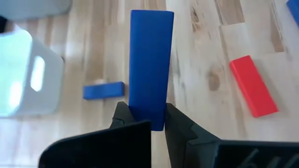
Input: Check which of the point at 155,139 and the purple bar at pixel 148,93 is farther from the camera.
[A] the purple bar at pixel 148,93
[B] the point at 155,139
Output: B
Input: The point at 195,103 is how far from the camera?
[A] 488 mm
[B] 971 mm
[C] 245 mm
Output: C
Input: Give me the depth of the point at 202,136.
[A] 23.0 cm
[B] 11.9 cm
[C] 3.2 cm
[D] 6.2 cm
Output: D
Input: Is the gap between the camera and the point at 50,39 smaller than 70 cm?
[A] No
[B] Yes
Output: B
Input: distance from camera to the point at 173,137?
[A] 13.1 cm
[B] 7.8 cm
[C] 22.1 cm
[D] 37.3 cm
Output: B
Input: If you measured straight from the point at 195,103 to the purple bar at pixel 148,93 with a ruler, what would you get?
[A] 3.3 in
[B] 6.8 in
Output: B
